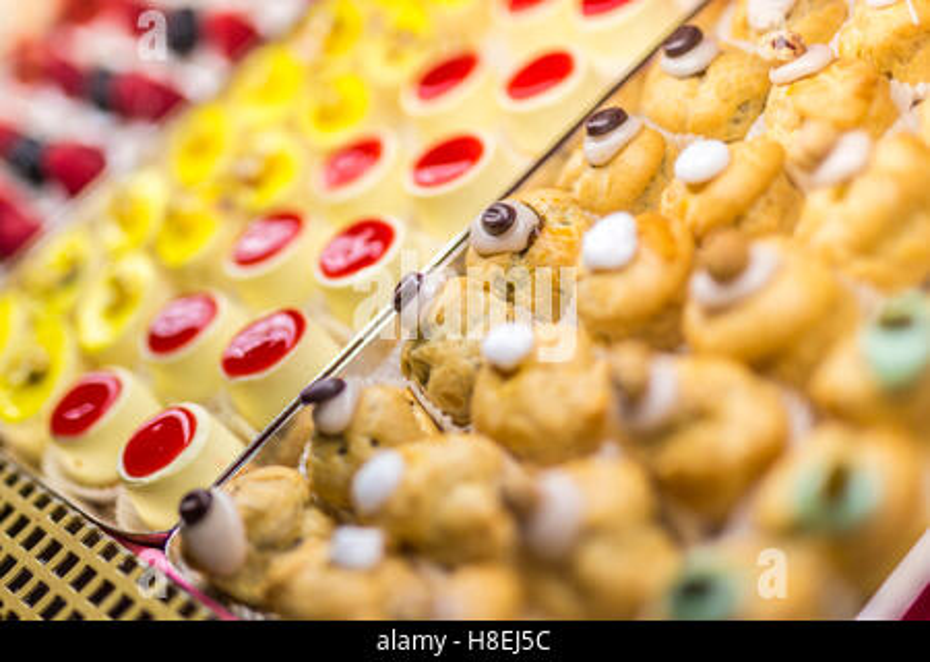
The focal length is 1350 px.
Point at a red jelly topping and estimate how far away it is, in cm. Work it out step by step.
Pixel: (263, 344)
Endpoints: (224, 371), (302, 315)
Apparent span = √((302 − 224)² + (371 − 315)²) = 96 px
Real span ≈ 3.1 cm
Depth = focal length × real span / apparent span = 1350 × 3.1 / 96 = 43.6 cm
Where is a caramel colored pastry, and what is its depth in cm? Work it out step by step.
Pixel: (753, 584)
Endpoints: (666, 588), (842, 584)
Apparent span = √((842 − 666)² + (588 − 584)²) = 176 px
Real span ≈ 3.8 cm
Depth = focal length × real span / apparent span = 1350 × 3.8 / 176 = 29.1 cm
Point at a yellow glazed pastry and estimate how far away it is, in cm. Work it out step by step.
Pixel: (699, 427)
Endpoints: (614, 350), (757, 478)
Apparent span = √((757 − 614)² + (478 − 350)²) = 192 px
Real span ≈ 4.4 cm
Depth = focal length × real span / apparent span = 1350 × 4.4 / 192 = 30.9 cm
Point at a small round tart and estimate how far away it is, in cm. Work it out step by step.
Pixel: (174, 460)
Endpoints: (133, 505), (215, 418)
Apparent span = √((215 − 133)² + (505 − 418)²) = 120 px
Real span ≈ 3.8 cm
Depth = focal length × real span / apparent span = 1350 × 3.8 / 120 = 42.8 cm
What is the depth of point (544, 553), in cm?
30.5
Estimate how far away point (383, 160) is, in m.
0.523
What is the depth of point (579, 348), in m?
0.349
